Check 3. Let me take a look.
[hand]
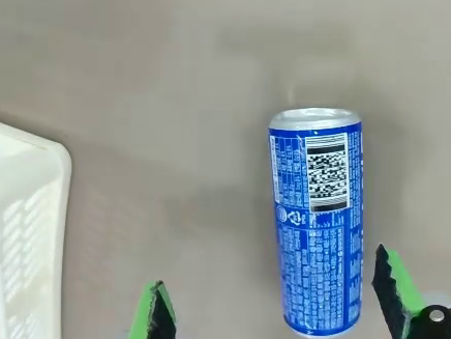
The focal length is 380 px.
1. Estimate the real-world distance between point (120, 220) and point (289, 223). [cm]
13.0 centimetres.
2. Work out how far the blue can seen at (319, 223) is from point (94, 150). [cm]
16.0 centimetres.
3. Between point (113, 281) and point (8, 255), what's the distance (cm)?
9.7 centimetres.
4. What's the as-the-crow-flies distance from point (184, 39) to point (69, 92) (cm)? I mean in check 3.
9.1 centimetres.
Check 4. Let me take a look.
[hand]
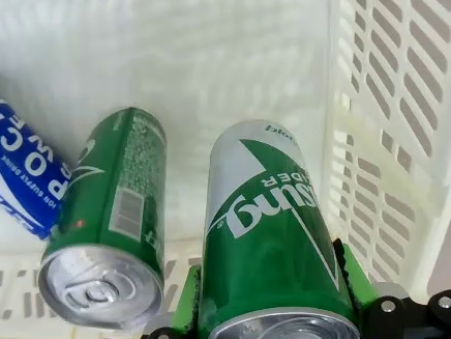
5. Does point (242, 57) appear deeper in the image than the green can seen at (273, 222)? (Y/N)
Y.
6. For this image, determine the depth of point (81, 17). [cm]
20.5 centimetres.
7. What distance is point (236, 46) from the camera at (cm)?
22.4 centimetres.
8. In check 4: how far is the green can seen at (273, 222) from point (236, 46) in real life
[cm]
13.8 centimetres.
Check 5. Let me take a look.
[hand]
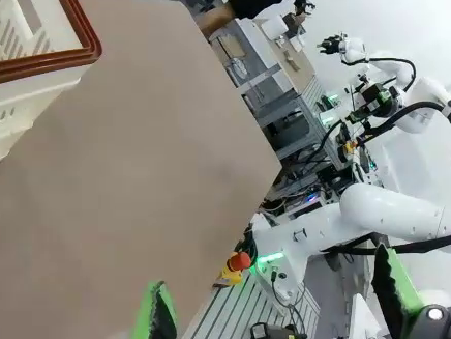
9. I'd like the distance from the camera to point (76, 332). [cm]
38.5 centimetres.
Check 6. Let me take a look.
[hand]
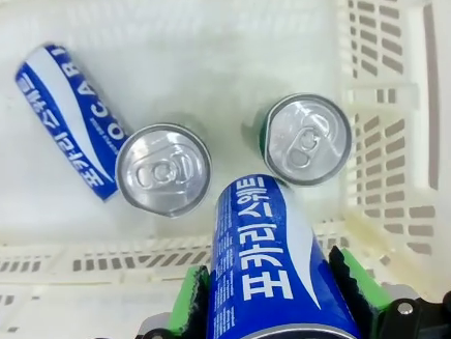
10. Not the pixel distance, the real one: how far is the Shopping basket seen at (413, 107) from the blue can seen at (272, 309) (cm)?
16.1 centimetres.
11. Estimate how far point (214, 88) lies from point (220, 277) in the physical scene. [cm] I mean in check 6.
21.9 centimetres.
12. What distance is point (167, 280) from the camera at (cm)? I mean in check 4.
27.3 centimetres.
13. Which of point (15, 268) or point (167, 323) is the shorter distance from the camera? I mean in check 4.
Point (167, 323).
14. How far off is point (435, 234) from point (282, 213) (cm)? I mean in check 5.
211.3 centimetres.
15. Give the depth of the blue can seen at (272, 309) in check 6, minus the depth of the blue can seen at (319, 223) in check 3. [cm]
-8.9 centimetres.
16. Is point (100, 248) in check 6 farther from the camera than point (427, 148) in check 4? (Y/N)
Y.
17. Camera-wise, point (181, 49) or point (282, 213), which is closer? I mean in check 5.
Point (181, 49).
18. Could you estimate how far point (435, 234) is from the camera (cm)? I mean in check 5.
78.0 centimetres.
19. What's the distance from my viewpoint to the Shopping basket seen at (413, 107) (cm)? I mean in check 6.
20.2 centimetres.
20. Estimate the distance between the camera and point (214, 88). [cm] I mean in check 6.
32.1 centimetres.
